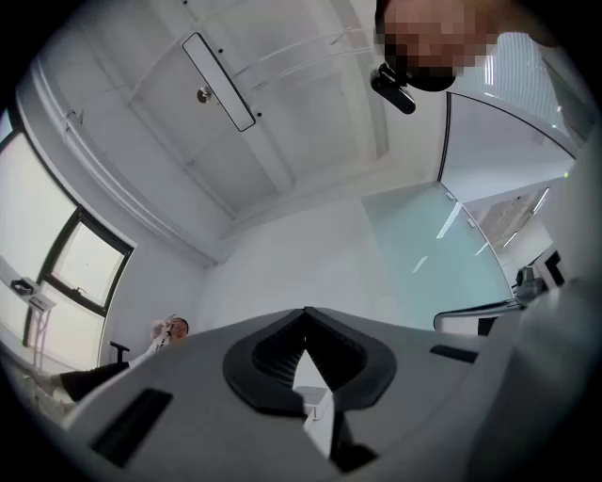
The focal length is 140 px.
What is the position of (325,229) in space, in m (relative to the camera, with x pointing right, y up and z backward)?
(0.246, 0.115, -1.448)

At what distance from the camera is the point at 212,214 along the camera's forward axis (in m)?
2.168

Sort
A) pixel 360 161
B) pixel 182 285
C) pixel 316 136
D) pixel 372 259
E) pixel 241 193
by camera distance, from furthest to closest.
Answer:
pixel 241 193
pixel 360 161
pixel 316 136
pixel 182 285
pixel 372 259

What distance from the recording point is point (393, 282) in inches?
36.05

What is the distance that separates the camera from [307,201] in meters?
2.090

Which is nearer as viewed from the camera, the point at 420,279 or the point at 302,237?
the point at 420,279

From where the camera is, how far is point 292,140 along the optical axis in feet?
6.067

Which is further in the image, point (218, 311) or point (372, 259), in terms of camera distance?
point (218, 311)

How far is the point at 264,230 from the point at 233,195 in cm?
119.3

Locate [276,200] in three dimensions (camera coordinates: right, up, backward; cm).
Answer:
(-45.0, 69.9, -238.3)

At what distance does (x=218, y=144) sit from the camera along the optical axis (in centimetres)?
170.1

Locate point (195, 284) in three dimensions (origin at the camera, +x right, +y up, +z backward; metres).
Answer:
(-1.487, -0.618, -1.659)

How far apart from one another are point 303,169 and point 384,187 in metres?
1.301

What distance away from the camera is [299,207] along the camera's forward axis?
2.090 metres

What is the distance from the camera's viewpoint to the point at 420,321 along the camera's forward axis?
0.696m

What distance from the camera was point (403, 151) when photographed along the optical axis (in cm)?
163.2

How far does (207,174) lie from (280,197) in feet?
4.424

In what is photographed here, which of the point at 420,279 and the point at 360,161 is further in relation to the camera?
the point at 360,161

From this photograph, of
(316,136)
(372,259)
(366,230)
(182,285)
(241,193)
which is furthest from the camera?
(241,193)

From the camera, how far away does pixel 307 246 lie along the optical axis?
1.422 meters

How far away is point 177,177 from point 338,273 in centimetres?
250.6

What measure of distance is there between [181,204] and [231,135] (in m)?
1.230

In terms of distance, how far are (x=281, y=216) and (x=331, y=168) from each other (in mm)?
1174
